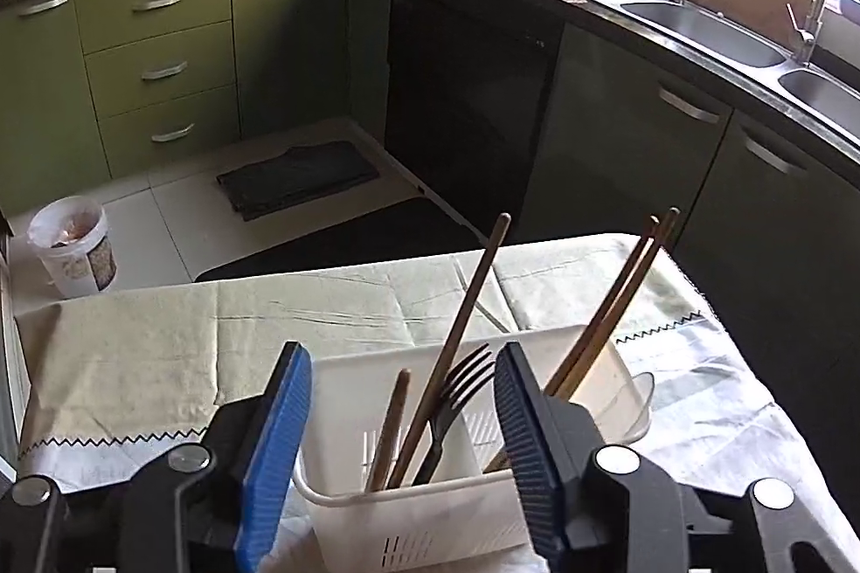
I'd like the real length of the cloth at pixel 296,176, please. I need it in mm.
489 millimetres
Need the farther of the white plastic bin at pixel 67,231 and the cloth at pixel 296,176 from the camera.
the cloth
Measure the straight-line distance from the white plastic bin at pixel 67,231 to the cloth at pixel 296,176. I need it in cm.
77.6 centimetres
